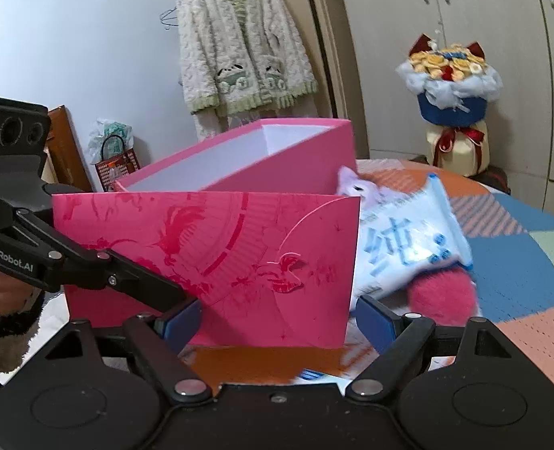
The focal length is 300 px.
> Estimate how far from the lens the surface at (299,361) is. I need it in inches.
8.5 inches
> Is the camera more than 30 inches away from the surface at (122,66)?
yes
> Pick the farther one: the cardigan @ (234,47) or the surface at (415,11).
the cardigan @ (234,47)
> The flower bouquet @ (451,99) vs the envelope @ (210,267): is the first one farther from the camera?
yes
